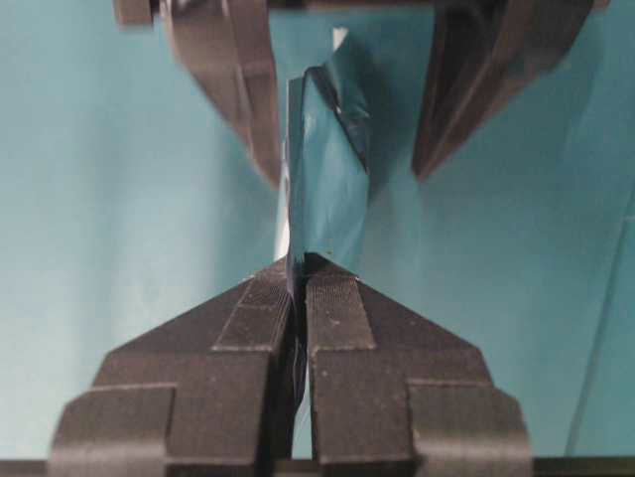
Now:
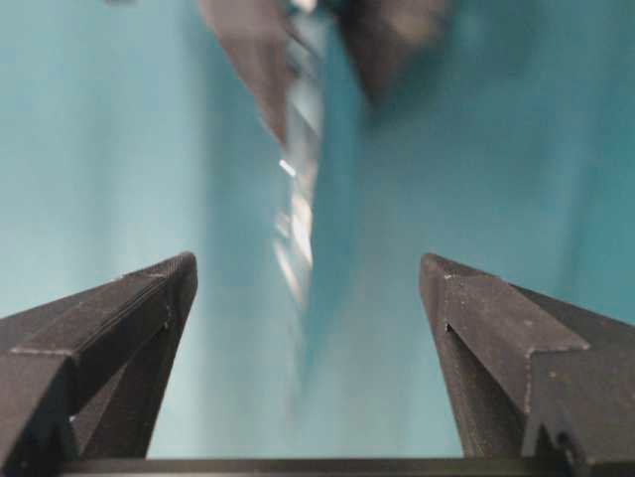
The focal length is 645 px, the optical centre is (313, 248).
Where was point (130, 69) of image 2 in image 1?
[146, 107]
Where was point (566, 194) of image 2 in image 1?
[606, 266]
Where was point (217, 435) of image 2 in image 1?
out of view
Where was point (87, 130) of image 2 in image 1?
[97, 169]
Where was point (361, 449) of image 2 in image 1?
out of view
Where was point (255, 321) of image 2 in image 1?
hidden
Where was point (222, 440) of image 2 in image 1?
out of view
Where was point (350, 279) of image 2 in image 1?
hidden
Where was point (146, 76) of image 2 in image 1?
[163, 115]
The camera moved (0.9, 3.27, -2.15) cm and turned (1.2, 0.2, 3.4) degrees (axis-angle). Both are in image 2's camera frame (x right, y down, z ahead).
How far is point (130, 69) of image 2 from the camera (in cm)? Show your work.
Match in image 1: (146, 107)
Lens distortion: small
Without the rotation = (146, 107) rotated by (-1.2, -0.2, -3.4) degrees = (137, 131)
Parallax in y = 131 - 69 = 62 px
Pixels from centre = 131 - 248 = -117 px
Depth = (focal length * move down - pixels from centre * move ahead) / parallax = (645 * 3.27 - (-117) * (-2.15)) / 62 = (2109.15 - 251.55) / 62 = 1857.6 / 62 = 30.0 cm
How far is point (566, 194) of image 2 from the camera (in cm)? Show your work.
Match in image 1: (606, 266)
Lens distortion: small
Without the rotation = (606, 266) rotated by (-1.2, -0.2, -3.4) degrees = (604, 262)
Parallax in y = 262 - 194 = 68 px
Pixels from centre = 262 - 248 = 14 px
Depth = (focal length * move down - pixels from centre * move ahead) / parallax = (645 * 3.27 - 14 * (-2.15)) / 68 = (2109.15 - (-30.1)) / 68 = 2139.25 / 68 = 31.5 cm
